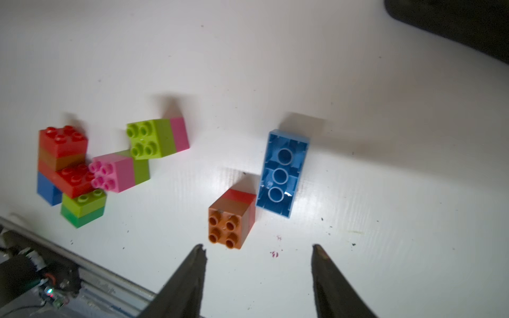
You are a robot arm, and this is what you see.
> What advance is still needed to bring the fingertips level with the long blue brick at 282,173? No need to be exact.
Approximately 6cm
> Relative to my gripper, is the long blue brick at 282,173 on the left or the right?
Right
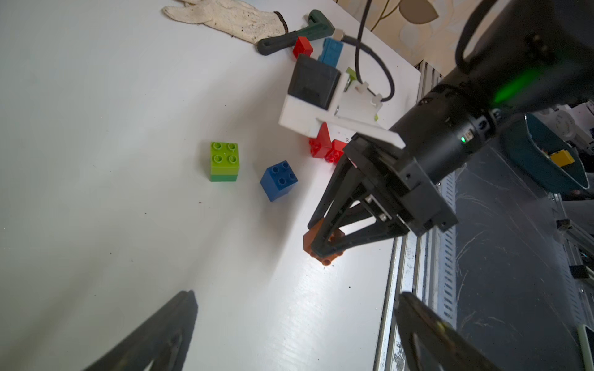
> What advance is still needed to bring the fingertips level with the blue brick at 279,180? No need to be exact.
Approximately 17cm
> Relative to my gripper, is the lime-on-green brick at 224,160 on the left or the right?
Left
